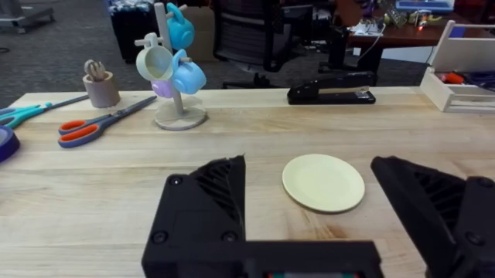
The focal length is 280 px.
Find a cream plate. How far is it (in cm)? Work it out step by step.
Pixel: (322, 182)
Opposite edges: (283, 170), (363, 196)
Apparent size = √((363 − 283)² + (196 − 170)²) = 84 px
Physical size ≈ 11.5 cm
Distance from the camera = focal length × physical size / apparent size = 280 × 11.5 / 84 = 38.3 cm
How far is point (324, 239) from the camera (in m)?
0.34
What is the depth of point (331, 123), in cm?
54.1
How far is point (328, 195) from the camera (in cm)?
38.6
